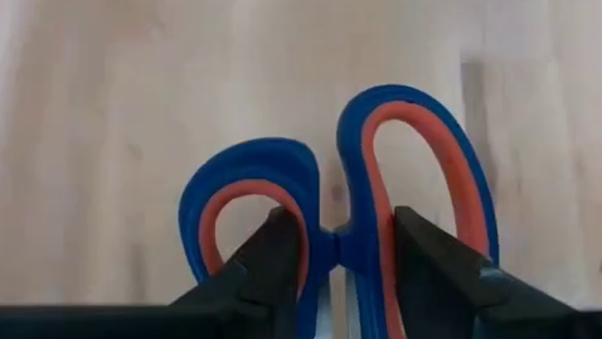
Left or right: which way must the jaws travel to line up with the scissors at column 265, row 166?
left
